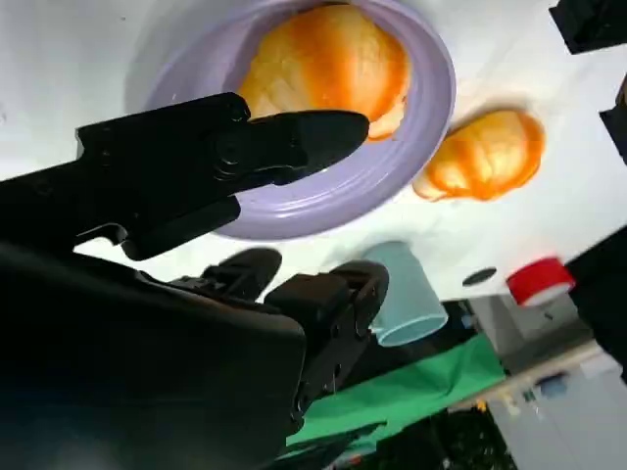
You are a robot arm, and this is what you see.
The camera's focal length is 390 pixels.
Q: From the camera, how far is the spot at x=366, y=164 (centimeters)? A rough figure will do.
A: The spot at x=366, y=164 sits about 30 centimetres away.
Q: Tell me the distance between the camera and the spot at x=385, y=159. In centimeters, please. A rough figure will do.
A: About 29 centimetres.
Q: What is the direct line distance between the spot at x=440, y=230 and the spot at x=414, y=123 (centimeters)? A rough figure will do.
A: Straight line: 20 centimetres.
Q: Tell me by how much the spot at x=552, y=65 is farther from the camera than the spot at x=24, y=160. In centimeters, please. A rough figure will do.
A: Roughly 5 centimetres.
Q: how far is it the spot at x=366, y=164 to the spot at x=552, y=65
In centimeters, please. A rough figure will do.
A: Roughly 15 centimetres in a straight line.
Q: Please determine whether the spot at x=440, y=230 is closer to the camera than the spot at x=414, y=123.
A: No
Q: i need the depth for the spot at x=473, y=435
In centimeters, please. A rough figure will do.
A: Its depth is about 356 centimetres.
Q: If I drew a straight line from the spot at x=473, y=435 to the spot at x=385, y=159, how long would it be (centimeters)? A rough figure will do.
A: Straight line: 405 centimetres.
